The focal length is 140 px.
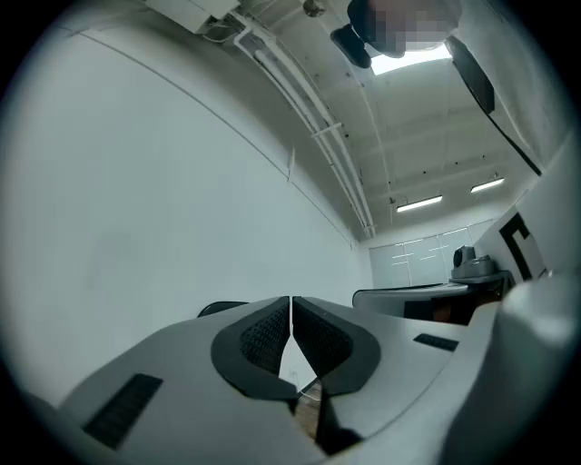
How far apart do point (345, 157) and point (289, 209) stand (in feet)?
3.903

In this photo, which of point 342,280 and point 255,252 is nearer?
point 255,252

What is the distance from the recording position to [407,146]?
2.131 m

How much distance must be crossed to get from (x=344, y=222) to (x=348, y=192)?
896mm

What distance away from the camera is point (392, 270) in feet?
10.922

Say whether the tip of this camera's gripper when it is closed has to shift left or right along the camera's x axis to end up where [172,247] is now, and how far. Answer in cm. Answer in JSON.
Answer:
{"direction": "left", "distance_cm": 49.4}

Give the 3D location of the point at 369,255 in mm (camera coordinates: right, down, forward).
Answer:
(2422, 736, 3813)

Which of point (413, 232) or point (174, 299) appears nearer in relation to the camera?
point (174, 299)

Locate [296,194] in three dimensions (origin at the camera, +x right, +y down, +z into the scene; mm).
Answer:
(63, -390, 1419)

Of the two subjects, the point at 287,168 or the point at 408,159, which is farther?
the point at 408,159

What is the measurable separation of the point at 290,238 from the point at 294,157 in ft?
3.326

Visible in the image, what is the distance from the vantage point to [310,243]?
1.426 metres

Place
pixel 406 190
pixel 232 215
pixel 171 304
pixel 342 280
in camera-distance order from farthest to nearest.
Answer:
1. pixel 406 190
2. pixel 342 280
3. pixel 232 215
4. pixel 171 304

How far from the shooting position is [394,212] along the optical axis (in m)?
3.741

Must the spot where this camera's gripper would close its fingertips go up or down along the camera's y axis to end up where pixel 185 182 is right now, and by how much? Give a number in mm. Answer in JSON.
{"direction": "up", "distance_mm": 290}

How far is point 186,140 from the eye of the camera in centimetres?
54.4

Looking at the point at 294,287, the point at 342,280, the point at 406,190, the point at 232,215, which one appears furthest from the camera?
the point at 406,190

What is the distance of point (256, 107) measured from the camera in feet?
3.618

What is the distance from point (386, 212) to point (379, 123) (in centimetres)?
287.1

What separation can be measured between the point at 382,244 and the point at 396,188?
5.557ft

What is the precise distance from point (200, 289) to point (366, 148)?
11.182ft

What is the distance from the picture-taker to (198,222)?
0.573 m

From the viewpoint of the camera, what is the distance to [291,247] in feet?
3.818

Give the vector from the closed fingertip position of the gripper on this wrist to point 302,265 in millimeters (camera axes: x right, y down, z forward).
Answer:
(105, 261, 1126)

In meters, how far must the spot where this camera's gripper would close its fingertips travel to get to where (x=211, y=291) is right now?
0.629

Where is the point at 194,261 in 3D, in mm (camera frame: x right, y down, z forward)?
(-423, 131, 528)

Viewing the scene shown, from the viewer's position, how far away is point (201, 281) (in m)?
0.531
